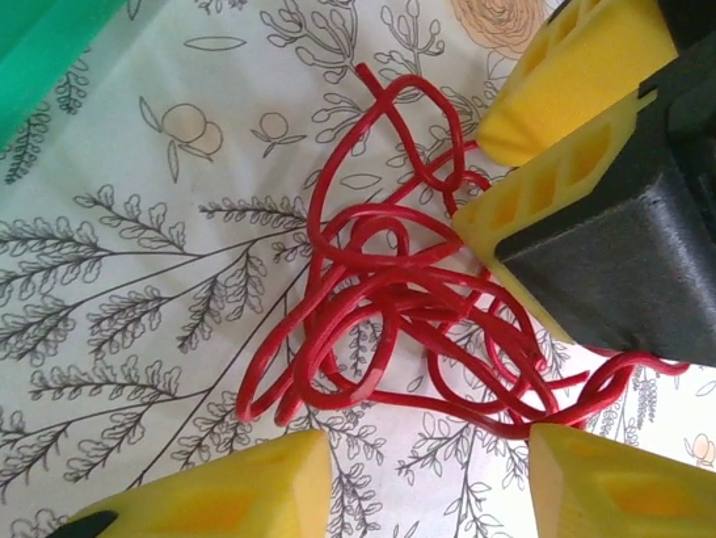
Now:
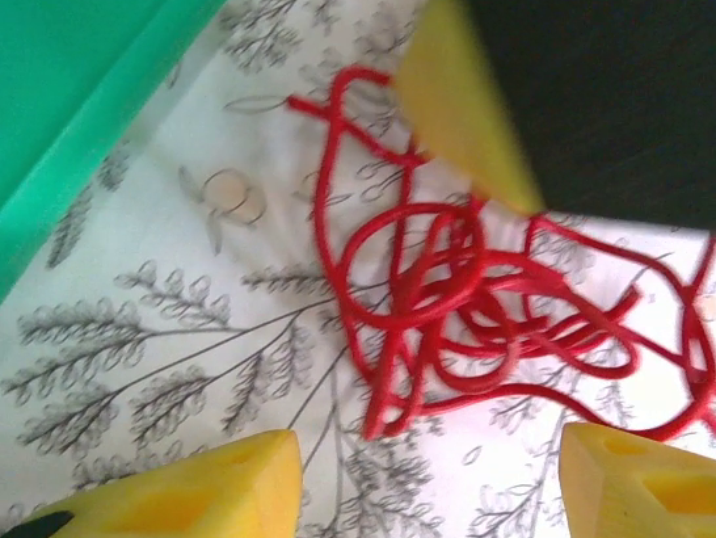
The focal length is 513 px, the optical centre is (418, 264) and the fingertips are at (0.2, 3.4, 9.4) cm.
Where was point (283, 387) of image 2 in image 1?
[237, 311]
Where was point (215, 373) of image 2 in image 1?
[171, 293]
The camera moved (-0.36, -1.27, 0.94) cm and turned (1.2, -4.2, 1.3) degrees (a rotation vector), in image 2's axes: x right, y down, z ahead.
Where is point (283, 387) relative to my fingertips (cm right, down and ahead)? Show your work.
In image 1: (237, 311)
Lens distortion: small
Corrected for the turn = (237, 311) rotated by (-1.2, 4.2, -1.3) degrees = (279, 324)
Parallax in y = 324 - 387 = -63 px
Pixels from centre = 324 - 264 = 60 px
Depth = (focal length * move down - pixels from centre * move ahead) / parallax = (513 * (-1.27) - 60 * 0.94) / (-63) = (-651.51 - 56.4) / (-63) = -707.91 / (-63) = 11.2 cm
Right of the camera = (x - centre x) * depth / focal length = (283 - 418) * 11.2 / 513 = -2.9 cm
Down from the camera = (y - centre y) * depth / focal length = (387 - 264) * 11.2 / 513 = 2.7 cm
From the fingertips = (right, down, depth) - fingertips = (-2.9, 2.7, 11.2) - (0.2, 3.4, 9.4) = (-3.1, -0.7, 1.8) cm
If I closed now, would that point be between the fingertips? no
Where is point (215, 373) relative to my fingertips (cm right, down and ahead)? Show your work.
In image 1: (171, 293)
Lens distortion: small
Corrected for the turn = (171, 293) rotated by (-1.2, 4.2, -1.3) degrees = (216, 308)
Parallax in y = 308 - 373 = -65 px
Pixels from centre = 308 - 264 = 44 px
Depth = (focal length * move down - pixels from centre * move ahead) / parallax = (513 * (-1.27) - 44 * 0.94) / (-65) = (-651.51 - 41.36) / (-65) = -692.87 / (-65) = 10.7 cm
Right of the camera = (x - centre x) * depth / focal length = (215 - 418) * 10.7 / 513 = -4.2 cm
Down from the camera = (y - centre y) * depth / focal length = (373 - 264) * 10.7 / 513 = 2.3 cm
From the fingertips = (right, down, depth) - fingertips = (-4.2, 2.3, 10.7) - (0.2, 3.4, 9.4) = (-4.4, -1.1, 1.3) cm
If I closed now, would that point be between the fingertips? no
